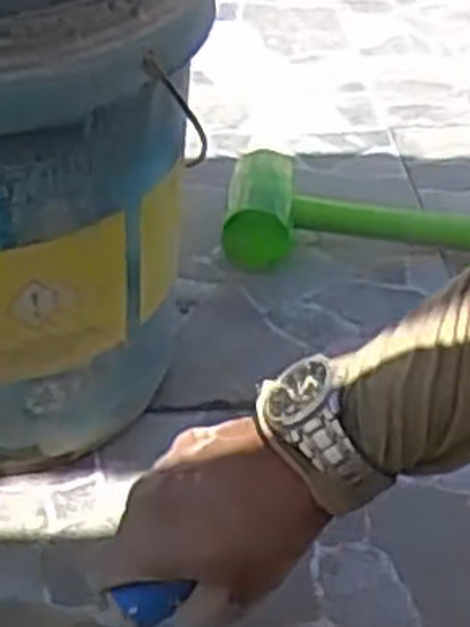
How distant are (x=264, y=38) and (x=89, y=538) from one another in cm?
72.1

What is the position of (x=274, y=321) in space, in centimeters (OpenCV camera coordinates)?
(3.1, 0.7, 82.7)

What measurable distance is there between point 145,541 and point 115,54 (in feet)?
0.805

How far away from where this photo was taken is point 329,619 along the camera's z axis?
23.81 inches

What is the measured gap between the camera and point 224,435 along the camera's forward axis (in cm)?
50.0

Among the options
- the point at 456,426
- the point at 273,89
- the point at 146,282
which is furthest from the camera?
the point at 273,89

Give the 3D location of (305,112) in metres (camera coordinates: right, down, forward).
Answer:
(0.069, -0.202, 1.060)

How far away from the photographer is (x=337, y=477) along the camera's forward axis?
0.446 meters

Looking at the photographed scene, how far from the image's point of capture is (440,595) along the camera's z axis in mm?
627

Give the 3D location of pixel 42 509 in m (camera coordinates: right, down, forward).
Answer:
(-0.128, 0.131, 0.660)

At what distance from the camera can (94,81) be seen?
1.706 ft

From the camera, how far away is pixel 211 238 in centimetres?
98.8

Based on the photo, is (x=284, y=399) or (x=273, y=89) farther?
(x=273, y=89)

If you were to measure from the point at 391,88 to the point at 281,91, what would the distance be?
0.114 meters

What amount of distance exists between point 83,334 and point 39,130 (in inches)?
6.05

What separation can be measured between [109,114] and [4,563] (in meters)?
0.292

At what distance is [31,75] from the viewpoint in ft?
1.636

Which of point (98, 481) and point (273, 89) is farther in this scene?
point (273, 89)

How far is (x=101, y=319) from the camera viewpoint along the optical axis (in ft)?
2.077

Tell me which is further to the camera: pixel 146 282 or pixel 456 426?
pixel 146 282

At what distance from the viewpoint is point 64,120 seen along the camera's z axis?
524 mm

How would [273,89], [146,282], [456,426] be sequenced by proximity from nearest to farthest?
[456,426] < [146,282] < [273,89]

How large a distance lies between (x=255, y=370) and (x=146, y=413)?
93 millimetres
